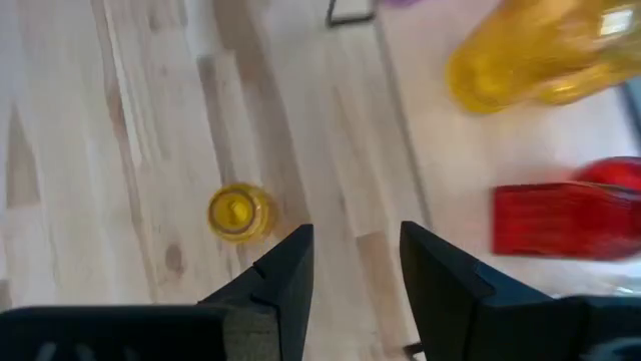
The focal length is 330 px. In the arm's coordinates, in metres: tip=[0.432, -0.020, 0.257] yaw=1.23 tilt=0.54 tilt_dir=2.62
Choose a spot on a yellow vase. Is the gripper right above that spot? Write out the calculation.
Yellow vase: at (553, 49)
Going straight down, the gripper lands at: (311, 236)
Offset right in the image ≈ 0.124 m
Offset up in the image ≈ 0.105 m
Image right, in the arm's axes = (cos(yaw), sin(yaw)) = (cos(1.23), sin(1.23)) = (0.334, 0.942)
Image up, in the arm's axes = (-sin(yaw), cos(yaw)) = (-0.942, 0.334)
Move = offset right · image right + offset up · image up = 0.124 · (0.334, 0.942) + 0.105 · (-0.942, 0.334) = (-0.057, 0.152) m
Goal = tip + move = (0.432, -0.020) + (-0.057, 0.152) = (0.375, 0.132) m
Distance to move = √((-0.057)² + 0.152²) = 0.162 m
Lined up (within 0.02 m)? 0.162 ≥ 0.02, so no
